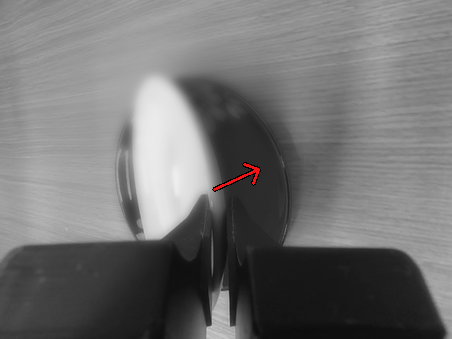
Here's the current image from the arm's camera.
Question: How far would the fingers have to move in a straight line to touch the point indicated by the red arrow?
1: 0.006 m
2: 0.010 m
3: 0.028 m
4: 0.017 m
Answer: 3

